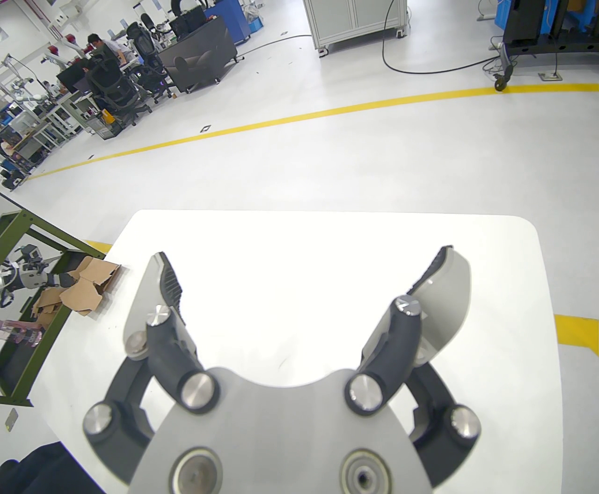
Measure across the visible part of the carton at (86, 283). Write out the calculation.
Physical size ≈ 14.6 cm
Edges: (72, 310), (99, 259)
Apparent size = √((99 − 72)² + (310 − 259)²) = 58 px
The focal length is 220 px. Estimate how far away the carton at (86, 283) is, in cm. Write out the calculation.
Distance from the camera = focal length × physical size ÷ apparent size = 220 × 14.6 ÷ 58 = 55.4 cm
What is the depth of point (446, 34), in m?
1.916
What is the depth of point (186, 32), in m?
2.807
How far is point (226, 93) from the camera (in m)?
2.820
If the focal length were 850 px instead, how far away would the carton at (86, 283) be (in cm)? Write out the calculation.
Distance from the camera = focal length × physical size ÷ apparent size = 850 × 14.6 ÷ 58 = 214.0 cm
